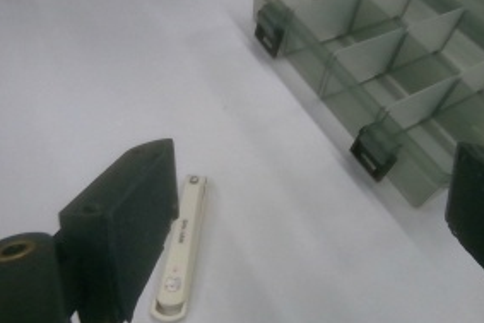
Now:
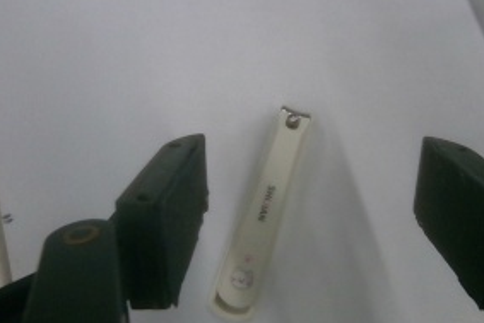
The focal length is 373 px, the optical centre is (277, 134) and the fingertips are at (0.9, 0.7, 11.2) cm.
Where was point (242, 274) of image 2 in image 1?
[172, 281]
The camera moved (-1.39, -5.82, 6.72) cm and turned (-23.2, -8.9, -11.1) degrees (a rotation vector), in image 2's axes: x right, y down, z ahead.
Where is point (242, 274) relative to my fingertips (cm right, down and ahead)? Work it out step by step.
Match in image 1: (172, 281)
Lens distortion: small
With the camera's turn undone = (172, 281) rotated by (23.2, 8.9, 11.1) degrees = (227, 106)
Parallax in y = 106 − 274 = -168 px
Pixels from centre = 106 − 134 = -28 px
Depth = (focal length × move down − pixels from centre × move ahead) / parallax = (373 × (-5.82) − (-28) × 6.72) / (-168) = (-2170.86 − (-188.16)) / (-168) = -1982.7 / (-168) = 11.8 cm
Right of the camera = (x − centre x) × depth / focal length = (242 − 277) × 11.8 / 373 = -1.1 cm
Down from the camera = (y − centre y) × depth / focal length = (274 − 134) × 11.8 / 373 = 4.4 cm
Offset = (right, down, depth) − fingertips = (-1.1, 4.4, 11.8) − (0.9, 0.7, 11.2) = (-2.0, 3.7, 0.6) cm
Would closing now pinch that exact spot? no
